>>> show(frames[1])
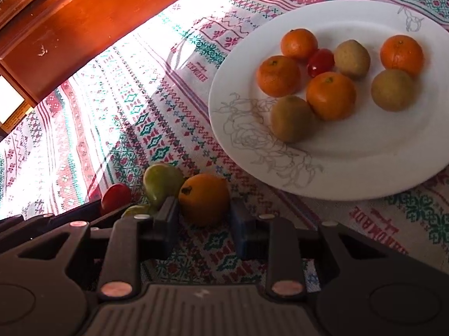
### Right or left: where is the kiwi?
right

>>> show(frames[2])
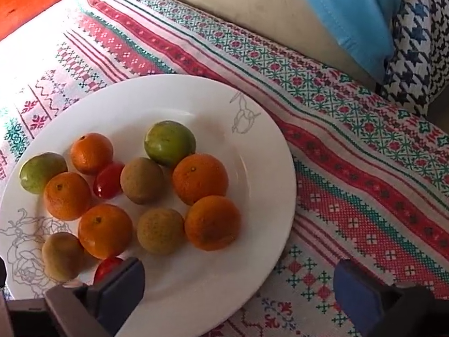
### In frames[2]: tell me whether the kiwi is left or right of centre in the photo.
left

